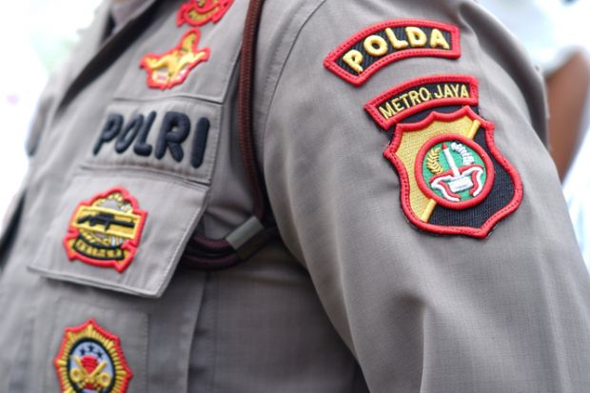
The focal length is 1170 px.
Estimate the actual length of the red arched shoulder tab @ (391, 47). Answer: Approximately 8.0 centimetres.
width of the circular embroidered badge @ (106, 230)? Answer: That'd be about 4.8 centimetres.
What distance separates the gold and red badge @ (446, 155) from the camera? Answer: I'd estimate 65.4 centimetres.
